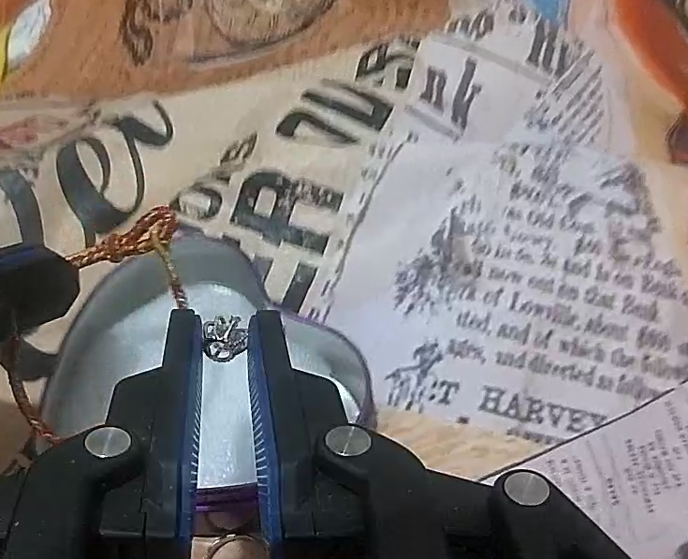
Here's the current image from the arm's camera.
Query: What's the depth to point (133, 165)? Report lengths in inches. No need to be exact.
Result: 11
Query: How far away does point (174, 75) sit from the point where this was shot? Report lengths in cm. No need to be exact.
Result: 43
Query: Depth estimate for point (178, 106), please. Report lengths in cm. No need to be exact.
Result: 30
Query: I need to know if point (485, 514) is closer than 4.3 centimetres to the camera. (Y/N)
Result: N.
